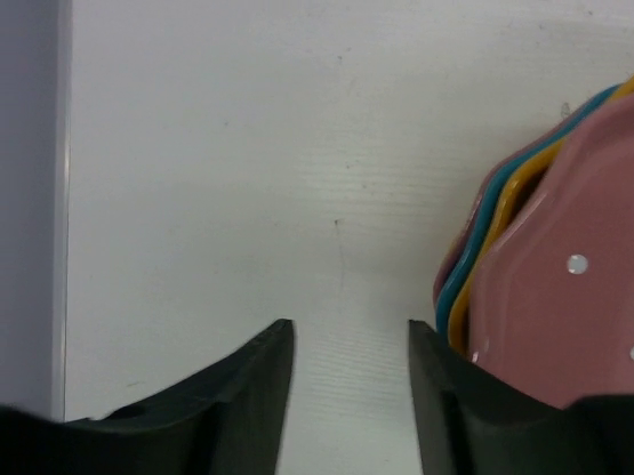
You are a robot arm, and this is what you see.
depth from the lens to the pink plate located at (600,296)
13.7 cm

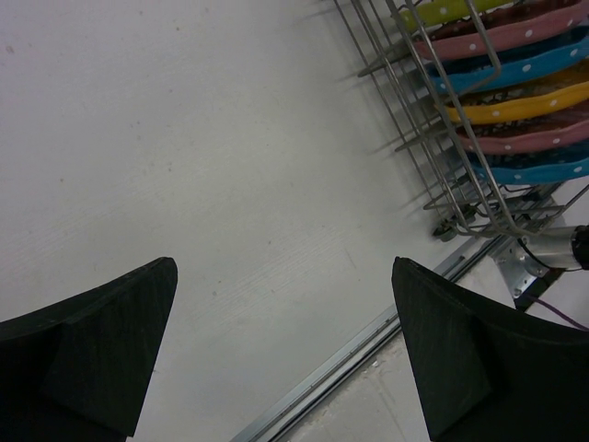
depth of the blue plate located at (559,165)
38.8 cm

